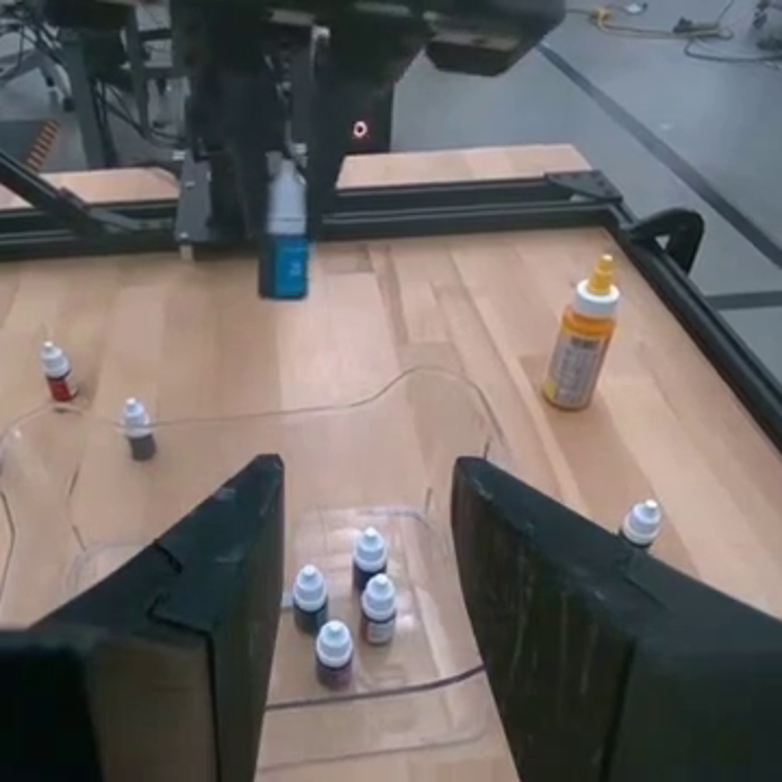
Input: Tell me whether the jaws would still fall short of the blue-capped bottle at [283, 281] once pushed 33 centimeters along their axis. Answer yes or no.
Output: no
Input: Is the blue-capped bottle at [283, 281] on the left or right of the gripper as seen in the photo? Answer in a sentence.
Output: For alignment with the blue-capped bottle at [283, 281], the direction of travel is left.
